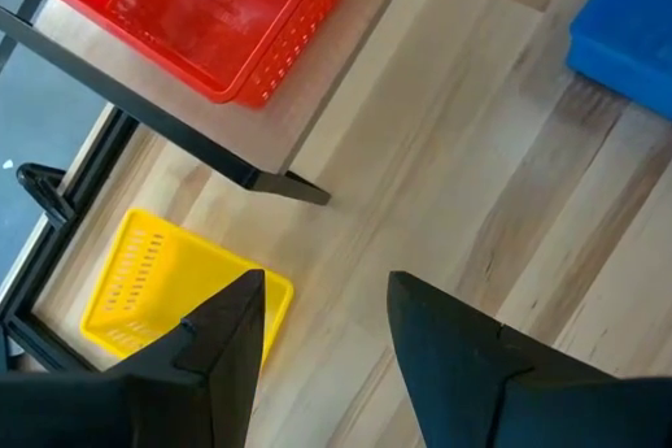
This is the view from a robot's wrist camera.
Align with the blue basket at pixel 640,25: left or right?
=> right
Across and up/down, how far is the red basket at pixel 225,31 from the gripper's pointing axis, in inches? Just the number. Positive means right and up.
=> (-2.0, 2.9)
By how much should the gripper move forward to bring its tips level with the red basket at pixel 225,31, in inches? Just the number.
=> 6.3
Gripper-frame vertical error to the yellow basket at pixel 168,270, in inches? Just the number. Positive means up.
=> -4.9
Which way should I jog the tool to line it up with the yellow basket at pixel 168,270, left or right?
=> left
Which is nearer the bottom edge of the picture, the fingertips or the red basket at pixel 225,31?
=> the fingertips
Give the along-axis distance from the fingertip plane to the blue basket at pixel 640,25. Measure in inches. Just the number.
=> 8.1
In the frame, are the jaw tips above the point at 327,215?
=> no
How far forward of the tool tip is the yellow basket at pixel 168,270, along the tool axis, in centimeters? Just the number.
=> 25.5
